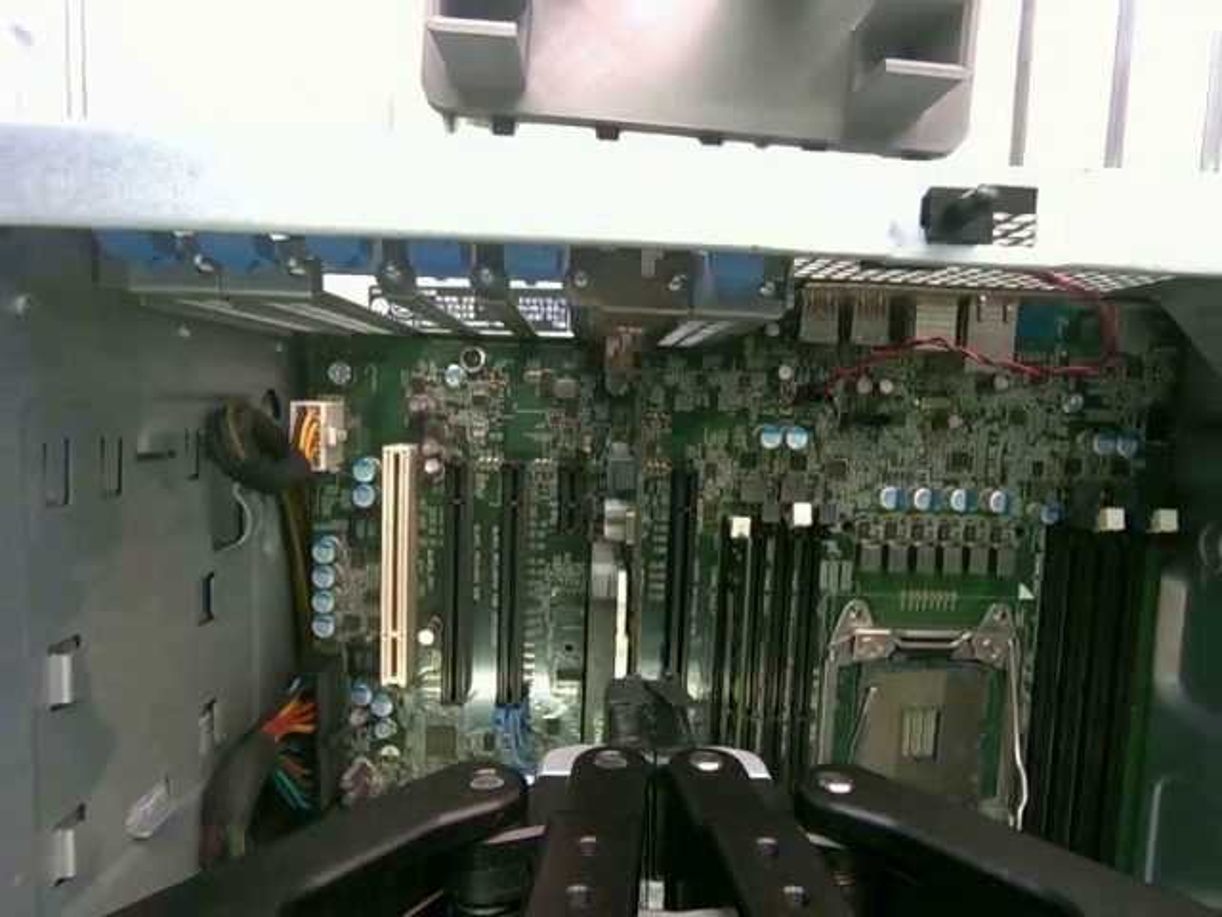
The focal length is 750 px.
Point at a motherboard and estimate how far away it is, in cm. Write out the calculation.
Pixel: (791, 520)
Edges: (313, 535), (1042, 559)
Size in pixels = √((1042 - 313)² + (559 - 535)²) = 729 px
True size ≈ 27.3 cm
Distance from the camera = focal length · true size / size in pixels = 750 · 27.3 / 729 = 28.1 cm
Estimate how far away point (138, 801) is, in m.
0.186
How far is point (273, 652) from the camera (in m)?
0.262
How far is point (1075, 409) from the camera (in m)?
0.278
